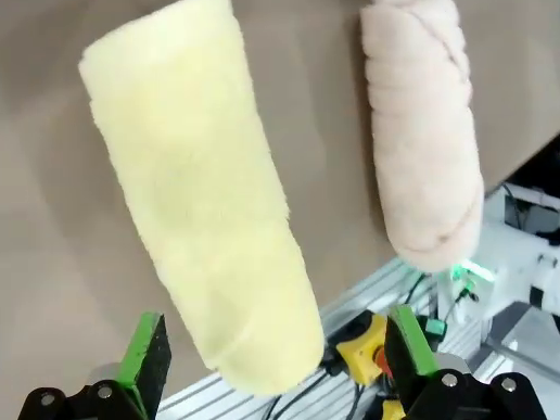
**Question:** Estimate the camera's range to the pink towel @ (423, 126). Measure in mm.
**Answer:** about 252 millimetres

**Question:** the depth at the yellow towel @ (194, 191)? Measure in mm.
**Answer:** about 170 millimetres

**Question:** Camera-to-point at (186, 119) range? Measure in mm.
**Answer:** about 159 millimetres

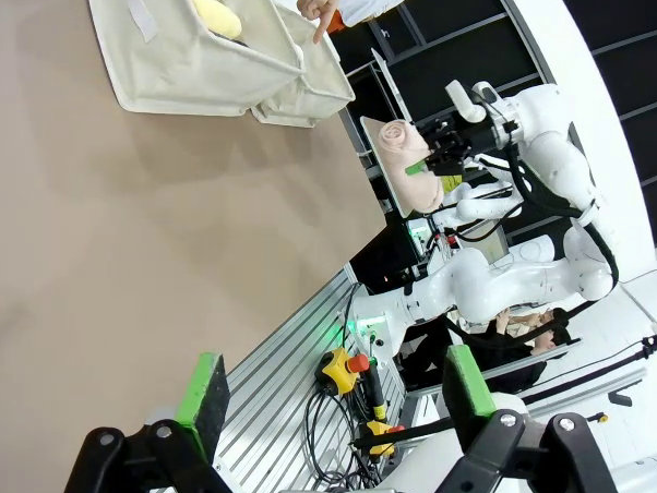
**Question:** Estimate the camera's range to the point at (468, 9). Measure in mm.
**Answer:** about 3834 millimetres

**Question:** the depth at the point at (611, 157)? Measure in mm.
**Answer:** about 3750 millimetres

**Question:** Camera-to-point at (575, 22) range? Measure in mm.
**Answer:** about 3481 millimetres

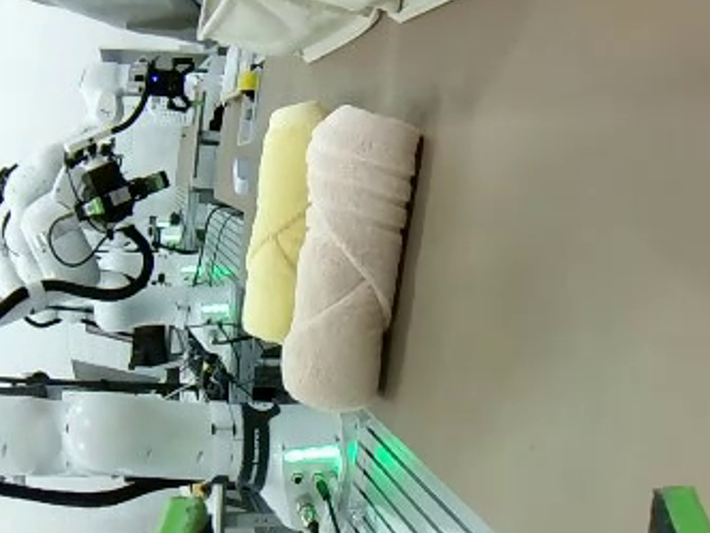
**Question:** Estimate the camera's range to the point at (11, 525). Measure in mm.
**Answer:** about 4864 millimetres

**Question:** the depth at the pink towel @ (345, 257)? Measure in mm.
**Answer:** about 543 millimetres

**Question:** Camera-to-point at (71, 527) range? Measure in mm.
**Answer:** about 5005 millimetres

